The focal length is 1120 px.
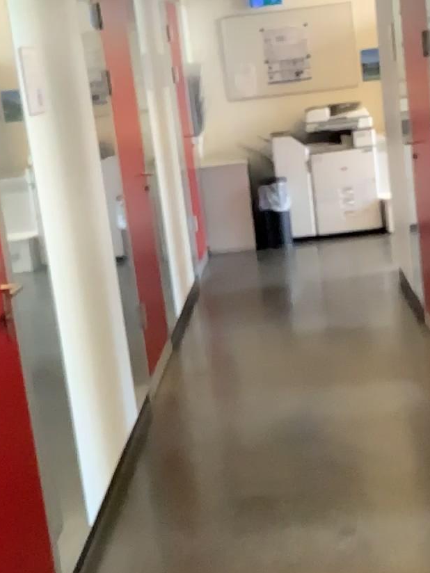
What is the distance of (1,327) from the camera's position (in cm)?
304

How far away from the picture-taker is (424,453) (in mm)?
4386

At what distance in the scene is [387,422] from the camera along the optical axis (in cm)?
481

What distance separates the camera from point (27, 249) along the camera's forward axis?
3.66 meters

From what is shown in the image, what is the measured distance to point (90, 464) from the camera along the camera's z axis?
4.11m
